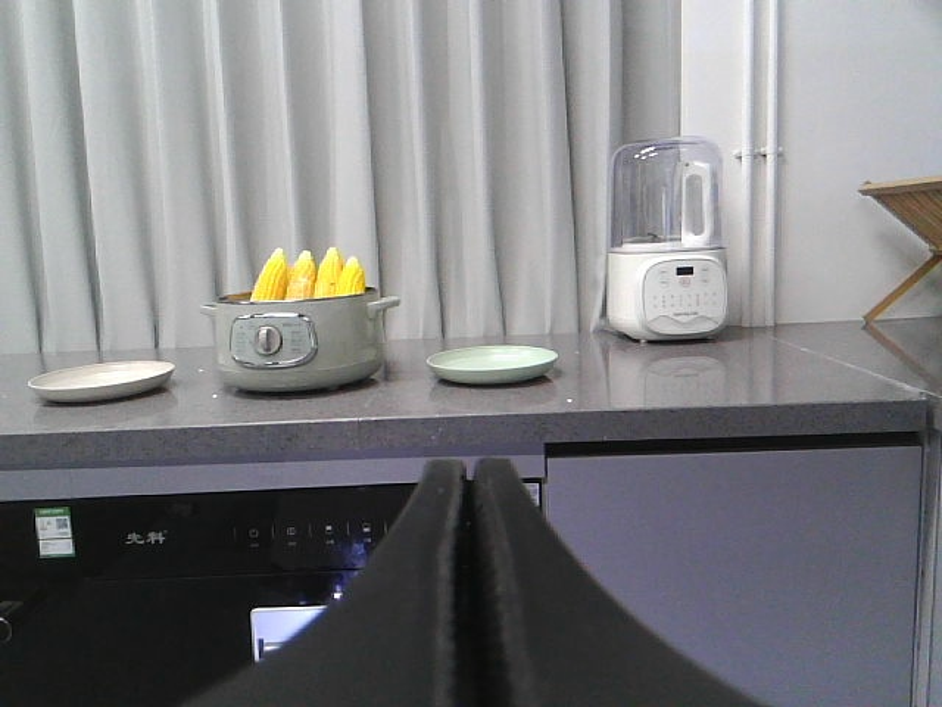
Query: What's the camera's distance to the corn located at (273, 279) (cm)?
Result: 114.1 cm.
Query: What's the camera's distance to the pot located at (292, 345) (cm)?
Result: 98.4 cm.
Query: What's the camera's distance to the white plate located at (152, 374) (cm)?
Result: 108.7 cm.
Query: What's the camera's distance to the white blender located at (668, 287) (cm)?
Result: 128.3 cm.
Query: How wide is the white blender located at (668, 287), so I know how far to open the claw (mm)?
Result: 215 mm.
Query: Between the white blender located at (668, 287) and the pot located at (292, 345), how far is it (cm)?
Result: 66.3 cm.
